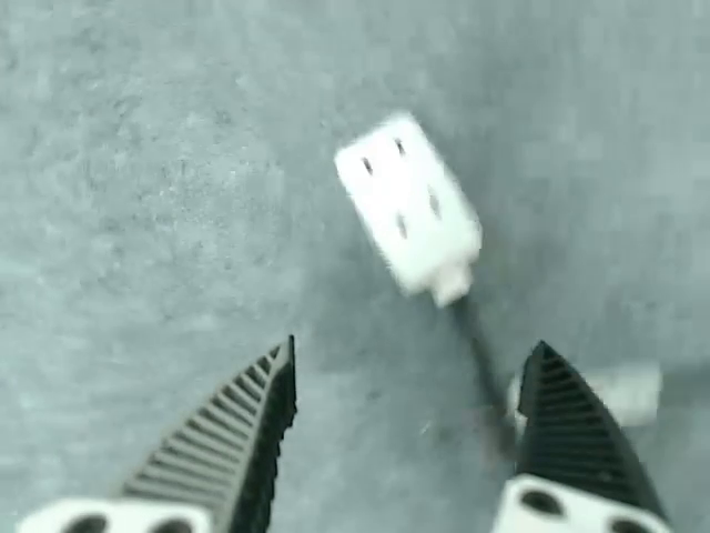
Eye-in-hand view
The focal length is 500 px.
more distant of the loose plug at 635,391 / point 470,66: Point 470,66
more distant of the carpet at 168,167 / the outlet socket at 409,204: The carpet
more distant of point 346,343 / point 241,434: Point 346,343
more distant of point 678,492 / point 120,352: Point 120,352
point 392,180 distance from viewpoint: 0.143 metres
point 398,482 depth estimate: 0.153 metres
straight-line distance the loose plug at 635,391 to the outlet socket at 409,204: 0.087 metres
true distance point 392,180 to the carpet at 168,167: 0.090 metres
